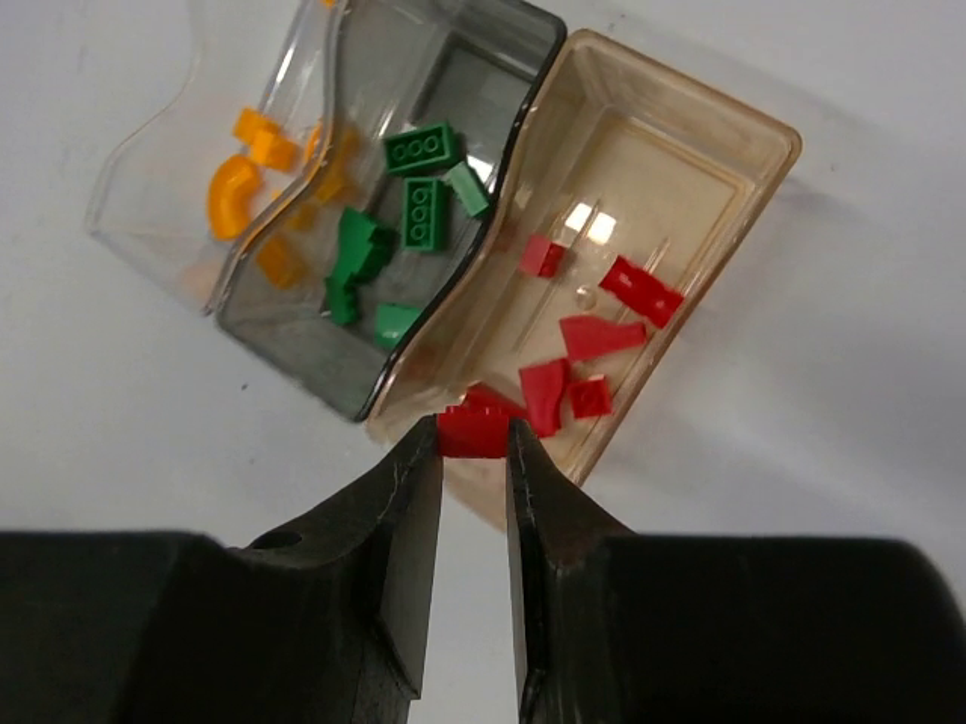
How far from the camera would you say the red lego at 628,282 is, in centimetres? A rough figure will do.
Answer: 24 centimetres
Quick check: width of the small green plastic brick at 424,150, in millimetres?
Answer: 20 millimetres
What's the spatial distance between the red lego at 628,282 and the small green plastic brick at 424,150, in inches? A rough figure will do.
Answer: 4 inches
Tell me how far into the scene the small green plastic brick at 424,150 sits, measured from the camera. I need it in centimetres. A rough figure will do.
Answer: 26 centimetres
